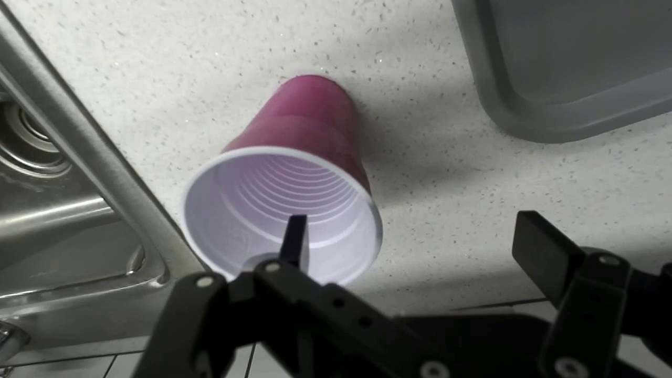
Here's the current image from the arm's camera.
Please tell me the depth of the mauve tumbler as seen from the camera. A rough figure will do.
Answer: I'd say 18 cm.
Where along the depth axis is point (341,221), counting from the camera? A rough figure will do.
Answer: Its depth is about 21 cm.
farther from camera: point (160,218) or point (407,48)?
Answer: Point (160,218) sits farther back.
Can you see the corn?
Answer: no
